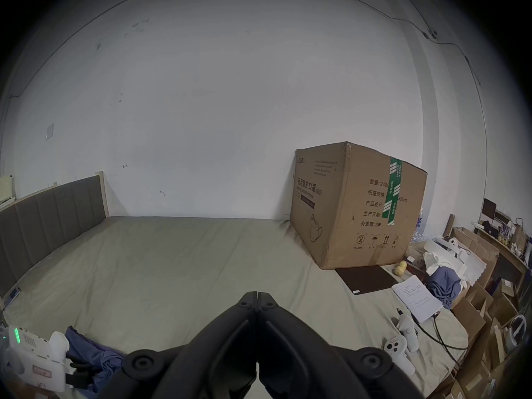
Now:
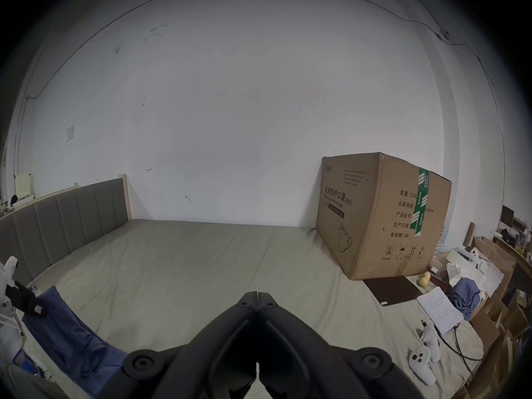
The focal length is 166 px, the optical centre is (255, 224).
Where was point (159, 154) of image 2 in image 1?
[134, 150]
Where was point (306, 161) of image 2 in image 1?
[279, 153]
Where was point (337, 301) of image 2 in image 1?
[306, 290]
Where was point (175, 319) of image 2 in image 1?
[146, 310]
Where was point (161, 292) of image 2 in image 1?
[133, 285]
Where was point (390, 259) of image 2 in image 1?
[362, 248]
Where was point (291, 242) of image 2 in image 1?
[264, 234]
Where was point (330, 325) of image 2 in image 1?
[298, 313]
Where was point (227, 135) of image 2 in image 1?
[200, 129]
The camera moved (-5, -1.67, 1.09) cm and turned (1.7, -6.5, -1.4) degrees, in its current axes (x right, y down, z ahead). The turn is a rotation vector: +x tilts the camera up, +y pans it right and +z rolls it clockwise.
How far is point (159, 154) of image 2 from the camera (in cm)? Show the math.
Match in image 1: (134, 150)
Lens distortion: too large to triangulate
Estimated depth: about 102.8 cm
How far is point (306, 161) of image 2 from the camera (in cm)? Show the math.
Match in image 1: (279, 153)
Lens distortion: small
Corrected for the turn = (279, 153) rotated by (-1.7, 6.5, 1.4) degrees = (300, 158)
Parallax in x = 300 - 306 = -6 px, too small to triangulate
Estimated depth: about 101.8 cm
